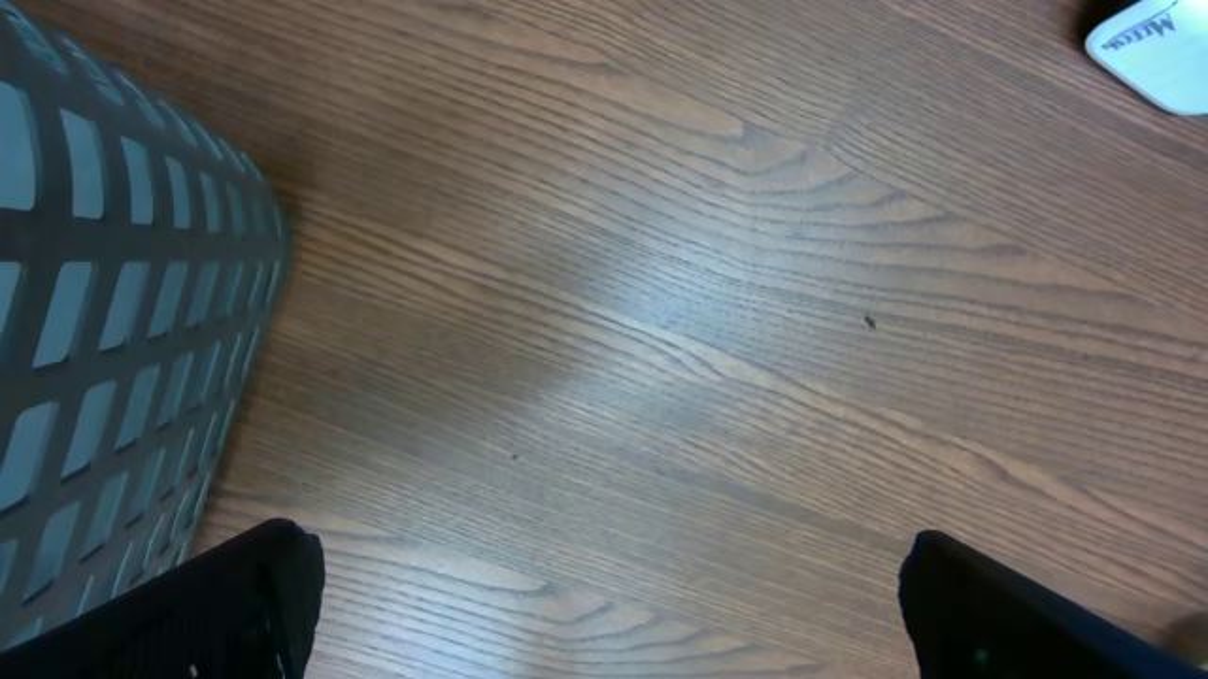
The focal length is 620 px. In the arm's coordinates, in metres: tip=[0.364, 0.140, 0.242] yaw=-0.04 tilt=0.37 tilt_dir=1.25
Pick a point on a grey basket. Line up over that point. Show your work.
Grey basket: pixel (144, 244)
Where the gripper would land: (555, 358)
Offset right in the image ≈ -0.116 m
Offset up in the image ≈ 0.051 m
Image right, in the arm's axes = (cos(yaw), sin(yaw)) = (cos(-0.04), sin(-0.04)) = (0.999, -0.040)
Image up, in the arm's axes = (-sin(yaw), cos(yaw)) = (0.040, 0.999)
Move = offset right × image right + offset up × image up = -0.116 × (0.999, -0.040) + 0.051 × (0.040, 0.999) = (-0.114, 0.056) m
Target = tip + move = (0.364, 0.140) + (-0.114, 0.056) = (0.250, 0.196) m
Length of the move = √((-0.114)² + 0.056²) = 0.127 m
Lined up before moving (within 0.02 m)? 0.127 ≥ 0.02, so no
